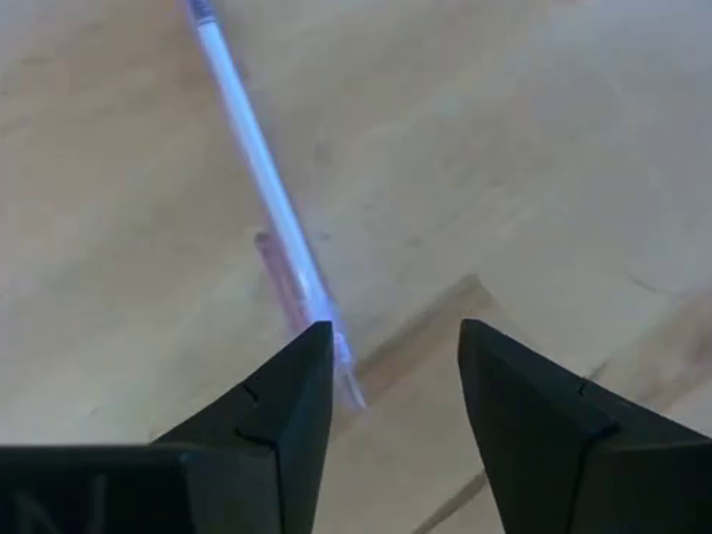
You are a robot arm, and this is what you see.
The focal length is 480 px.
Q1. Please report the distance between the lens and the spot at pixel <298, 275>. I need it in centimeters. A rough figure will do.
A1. 14 centimeters

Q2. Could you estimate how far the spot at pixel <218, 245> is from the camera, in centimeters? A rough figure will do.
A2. 14 centimeters

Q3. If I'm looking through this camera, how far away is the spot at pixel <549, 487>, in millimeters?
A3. 69 millimeters

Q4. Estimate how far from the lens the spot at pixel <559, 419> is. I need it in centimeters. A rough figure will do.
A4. 7 centimeters

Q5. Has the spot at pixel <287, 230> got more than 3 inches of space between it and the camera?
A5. Yes

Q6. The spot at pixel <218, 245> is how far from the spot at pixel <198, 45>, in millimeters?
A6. 64 millimeters

